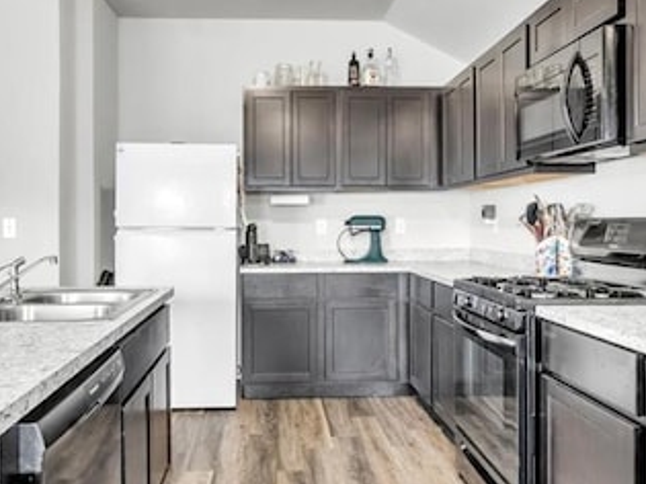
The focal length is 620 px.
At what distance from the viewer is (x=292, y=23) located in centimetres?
471

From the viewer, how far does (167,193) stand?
3914mm

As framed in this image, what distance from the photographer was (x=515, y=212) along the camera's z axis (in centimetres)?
400

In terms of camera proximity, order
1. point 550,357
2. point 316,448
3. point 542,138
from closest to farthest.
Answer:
point 550,357, point 542,138, point 316,448

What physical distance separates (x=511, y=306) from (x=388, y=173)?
7.58 feet

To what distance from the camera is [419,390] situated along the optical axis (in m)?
3.93

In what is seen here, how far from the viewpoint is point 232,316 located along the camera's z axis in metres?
3.96

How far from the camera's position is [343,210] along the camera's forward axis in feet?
15.6

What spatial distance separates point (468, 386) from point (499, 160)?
119cm

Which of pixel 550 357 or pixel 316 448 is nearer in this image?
pixel 550 357

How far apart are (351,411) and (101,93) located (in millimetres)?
2696

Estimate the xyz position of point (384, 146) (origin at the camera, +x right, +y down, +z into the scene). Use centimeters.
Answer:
(44, -68, 445)

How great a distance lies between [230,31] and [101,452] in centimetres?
385

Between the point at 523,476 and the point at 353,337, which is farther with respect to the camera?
the point at 353,337

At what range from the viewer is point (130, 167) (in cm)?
390

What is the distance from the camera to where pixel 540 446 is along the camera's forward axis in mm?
2147

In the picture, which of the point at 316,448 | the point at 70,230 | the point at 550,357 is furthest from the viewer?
the point at 70,230

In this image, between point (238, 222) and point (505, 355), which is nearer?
point (505, 355)

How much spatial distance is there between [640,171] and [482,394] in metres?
1.15

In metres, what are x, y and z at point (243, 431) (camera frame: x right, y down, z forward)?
(-0.46, 1.08, 3.54)

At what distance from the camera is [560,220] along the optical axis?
3.20m

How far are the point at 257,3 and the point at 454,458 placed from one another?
3.20 meters

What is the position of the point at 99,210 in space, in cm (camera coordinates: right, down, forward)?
(-153, -22, 420)
